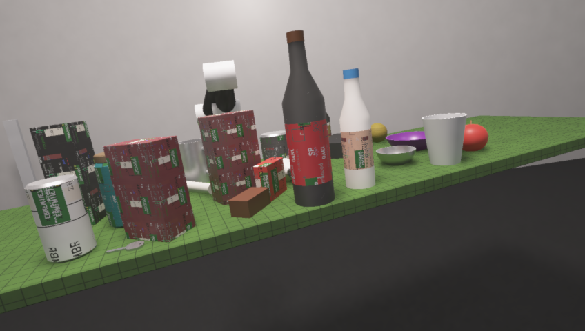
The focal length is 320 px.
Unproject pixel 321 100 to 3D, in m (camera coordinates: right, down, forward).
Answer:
(0.050, -0.111, 0.550)

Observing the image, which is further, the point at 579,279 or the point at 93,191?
the point at 579,279

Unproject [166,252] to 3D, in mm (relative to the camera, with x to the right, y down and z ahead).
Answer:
(-190, 131, 485)

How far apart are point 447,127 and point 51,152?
2.584 feet

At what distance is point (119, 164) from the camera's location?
0.502 metres

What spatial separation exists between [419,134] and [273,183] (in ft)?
1.801

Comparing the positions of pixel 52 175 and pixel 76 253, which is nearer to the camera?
pixel 76 253

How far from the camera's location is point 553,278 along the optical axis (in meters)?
1.688

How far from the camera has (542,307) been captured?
1.505 m

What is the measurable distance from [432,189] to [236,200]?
1.294 feet

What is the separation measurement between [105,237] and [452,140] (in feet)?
2.326

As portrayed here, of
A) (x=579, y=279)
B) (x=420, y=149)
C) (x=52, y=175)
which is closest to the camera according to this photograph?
(x=52, y=175)

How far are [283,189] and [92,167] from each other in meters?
0.393

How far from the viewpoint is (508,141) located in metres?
0.874

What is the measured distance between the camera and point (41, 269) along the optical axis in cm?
46.7

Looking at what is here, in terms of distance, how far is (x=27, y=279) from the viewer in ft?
1.454

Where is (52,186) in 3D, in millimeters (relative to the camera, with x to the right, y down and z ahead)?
(-342, 30, 457)

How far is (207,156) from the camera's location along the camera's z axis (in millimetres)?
655

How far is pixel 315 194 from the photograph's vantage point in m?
0.569

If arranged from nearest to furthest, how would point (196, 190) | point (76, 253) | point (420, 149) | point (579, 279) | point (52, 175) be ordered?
point (76, 253) → point (52, 175) → point (196, 190) → point (420, 149) → point (579, 279)

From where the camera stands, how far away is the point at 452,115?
75.3 cm

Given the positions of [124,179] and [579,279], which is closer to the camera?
[124,179]

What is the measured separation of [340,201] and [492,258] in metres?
1.828
